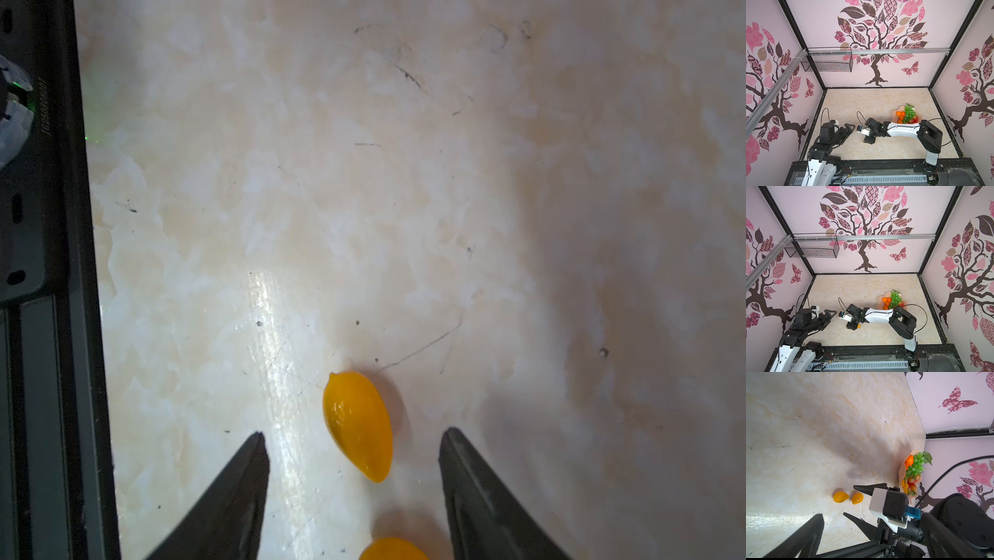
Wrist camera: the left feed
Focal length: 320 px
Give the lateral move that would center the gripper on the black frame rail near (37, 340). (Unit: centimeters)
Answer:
16.9 centimeters to the left
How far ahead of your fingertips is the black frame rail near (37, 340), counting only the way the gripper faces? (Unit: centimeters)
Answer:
about 6.9 centimeters
